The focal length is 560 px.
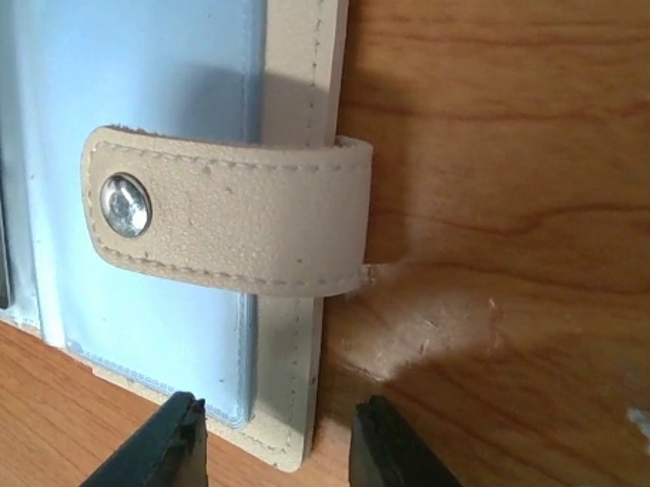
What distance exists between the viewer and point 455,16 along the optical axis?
76 millimetres

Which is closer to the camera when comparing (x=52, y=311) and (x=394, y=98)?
(x=394, y=98)

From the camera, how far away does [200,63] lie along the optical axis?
0.09 metres

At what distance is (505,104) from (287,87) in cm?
3.1

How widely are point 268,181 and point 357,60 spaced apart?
0.082ft

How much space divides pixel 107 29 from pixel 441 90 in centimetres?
6.0

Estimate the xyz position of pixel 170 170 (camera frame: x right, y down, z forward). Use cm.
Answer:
(-2.1, -1.0, 7.6)

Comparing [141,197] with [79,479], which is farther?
[79,479]

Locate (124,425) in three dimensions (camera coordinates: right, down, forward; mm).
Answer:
(-50, 45, 136)

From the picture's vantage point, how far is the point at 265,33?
82 mm

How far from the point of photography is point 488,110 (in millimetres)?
77

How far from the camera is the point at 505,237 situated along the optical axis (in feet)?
0.26

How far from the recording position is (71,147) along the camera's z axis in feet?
0.36

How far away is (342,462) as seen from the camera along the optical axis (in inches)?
4.08

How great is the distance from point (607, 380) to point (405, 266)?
0.102 ft

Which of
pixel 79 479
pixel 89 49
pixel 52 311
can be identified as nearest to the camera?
pixel 89 49

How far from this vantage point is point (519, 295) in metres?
0.08

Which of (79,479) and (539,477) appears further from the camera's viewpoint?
(79,479)

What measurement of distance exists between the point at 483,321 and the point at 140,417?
8.8 cm

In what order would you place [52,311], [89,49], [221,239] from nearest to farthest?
[221,239] < [89,49] < [52,311]

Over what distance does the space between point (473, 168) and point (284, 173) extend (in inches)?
1.05

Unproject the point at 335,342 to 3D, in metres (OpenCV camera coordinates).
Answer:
(0.002, 0.017, 0.098)

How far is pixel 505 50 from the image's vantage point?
0.07 metres
